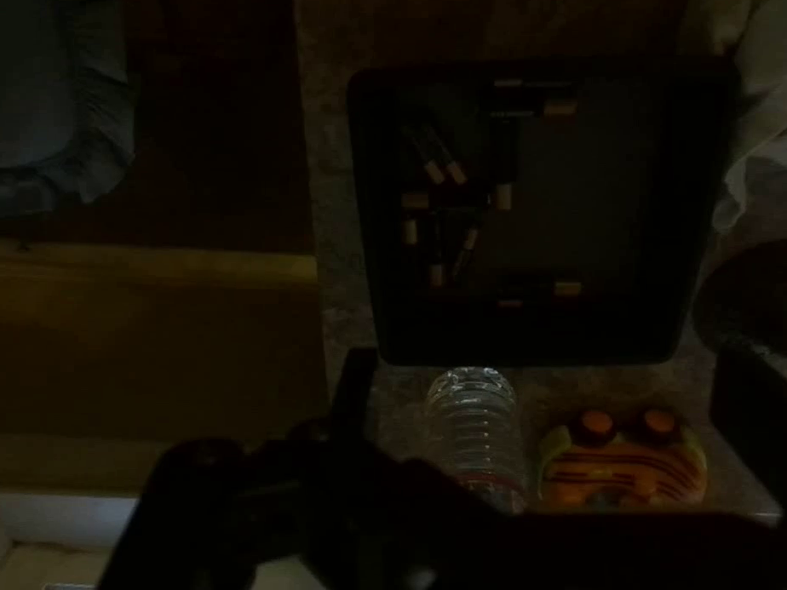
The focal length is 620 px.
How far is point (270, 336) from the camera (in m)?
0.87
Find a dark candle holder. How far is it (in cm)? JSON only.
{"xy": [777, 293], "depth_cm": 37.6}
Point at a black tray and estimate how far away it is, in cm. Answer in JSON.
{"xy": [534, 342], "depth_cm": 36.6}
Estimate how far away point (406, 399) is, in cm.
45.1
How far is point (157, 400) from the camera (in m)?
0.76
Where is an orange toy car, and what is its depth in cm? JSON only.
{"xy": [625, 470], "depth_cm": 42.3}
